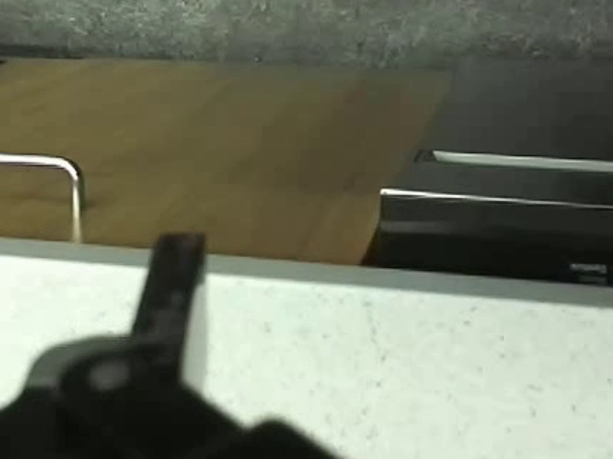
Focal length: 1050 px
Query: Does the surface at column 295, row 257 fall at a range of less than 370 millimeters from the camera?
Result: No.
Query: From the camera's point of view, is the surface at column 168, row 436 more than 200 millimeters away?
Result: No.
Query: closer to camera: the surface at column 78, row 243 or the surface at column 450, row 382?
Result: surface at column 450, row 382
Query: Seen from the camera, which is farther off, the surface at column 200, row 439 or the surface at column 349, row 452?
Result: surface at column 349, row 452
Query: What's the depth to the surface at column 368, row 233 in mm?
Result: 594
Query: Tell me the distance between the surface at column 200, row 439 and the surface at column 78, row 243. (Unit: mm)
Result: 486
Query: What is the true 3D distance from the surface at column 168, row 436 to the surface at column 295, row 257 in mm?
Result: 442
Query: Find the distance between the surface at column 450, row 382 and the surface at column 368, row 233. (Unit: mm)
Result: 134
